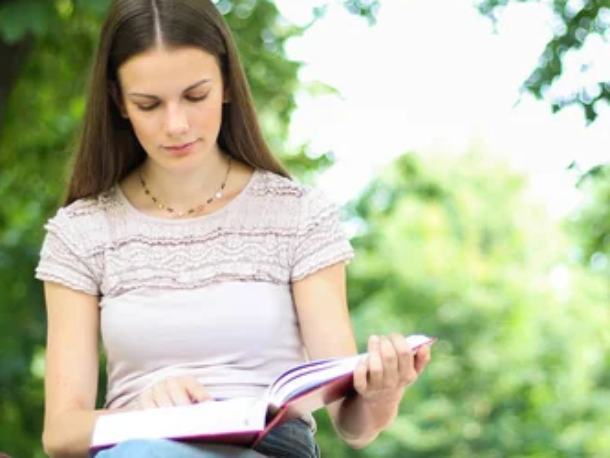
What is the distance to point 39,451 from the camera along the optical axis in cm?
1113

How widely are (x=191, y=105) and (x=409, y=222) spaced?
24840 millimetres

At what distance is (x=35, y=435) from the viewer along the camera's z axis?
11.3 meters

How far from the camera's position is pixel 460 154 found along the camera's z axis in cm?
3142

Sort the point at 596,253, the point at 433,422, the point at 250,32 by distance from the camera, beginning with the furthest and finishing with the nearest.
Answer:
1. the point at 433,422
2. the point at 596,253
3. the point at 250,32

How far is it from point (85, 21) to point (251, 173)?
5393mm

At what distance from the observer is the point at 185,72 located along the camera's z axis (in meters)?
3.16

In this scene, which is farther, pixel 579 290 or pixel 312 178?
pixel 579 290

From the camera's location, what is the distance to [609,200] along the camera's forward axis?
10.5 m

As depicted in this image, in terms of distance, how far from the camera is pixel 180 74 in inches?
125

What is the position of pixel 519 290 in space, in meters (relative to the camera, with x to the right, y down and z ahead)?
(3.50, 1.00, 27.20)

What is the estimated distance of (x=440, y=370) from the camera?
25.9 metres

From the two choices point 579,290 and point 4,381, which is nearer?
point 4,381

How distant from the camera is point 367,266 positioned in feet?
82.6

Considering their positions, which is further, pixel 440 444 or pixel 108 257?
pixel 440 444

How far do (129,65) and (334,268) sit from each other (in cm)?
56

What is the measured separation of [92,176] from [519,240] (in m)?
26.8

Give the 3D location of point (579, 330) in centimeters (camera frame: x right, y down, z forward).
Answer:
(462, 171, 2798)

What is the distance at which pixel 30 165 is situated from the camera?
10.2 metres

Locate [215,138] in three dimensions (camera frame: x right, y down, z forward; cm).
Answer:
(-17, -18, 324)

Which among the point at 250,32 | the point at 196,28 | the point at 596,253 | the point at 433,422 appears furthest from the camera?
the point at 433,422

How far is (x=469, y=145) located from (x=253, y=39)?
23500mm

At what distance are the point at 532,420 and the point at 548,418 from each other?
30 cm
